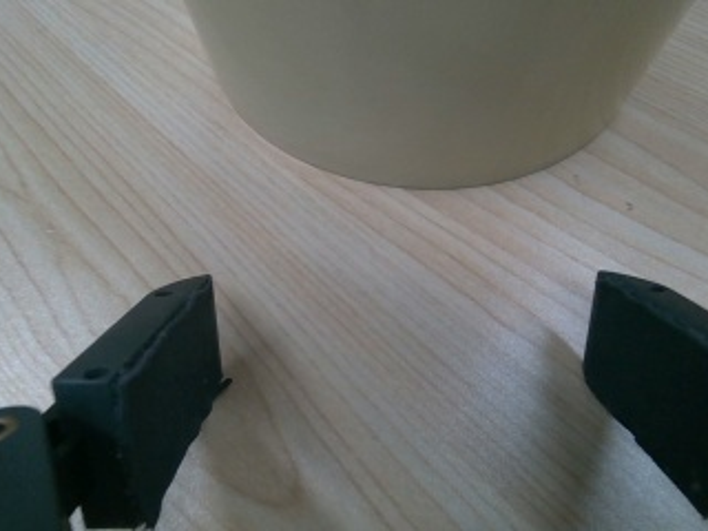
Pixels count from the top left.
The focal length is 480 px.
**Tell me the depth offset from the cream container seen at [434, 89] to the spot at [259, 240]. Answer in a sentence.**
The front-to-back separation from the cream container seen at [434, 89] back to the spot at [259, 240] is 2.2 centimeters.

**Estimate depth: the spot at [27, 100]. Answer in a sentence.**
From where the picture was taken, the spot at [27, 100] is about 14.3 centimeters away.

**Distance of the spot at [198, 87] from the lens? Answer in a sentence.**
In this image, the depth of the spot at [198, 87] is roughly 14.5 centimeters.

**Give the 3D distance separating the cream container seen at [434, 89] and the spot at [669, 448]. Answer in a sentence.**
distance from the cream container seen at [434, 89] to the spot at [669, 448] is roughly 7.4 centimeters

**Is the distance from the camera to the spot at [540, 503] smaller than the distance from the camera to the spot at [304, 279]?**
Yes

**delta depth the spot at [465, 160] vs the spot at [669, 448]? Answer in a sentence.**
In this image, the spot at [465, 160] is behind the spot at [669, 448] by roughly 4.5 centimeters.

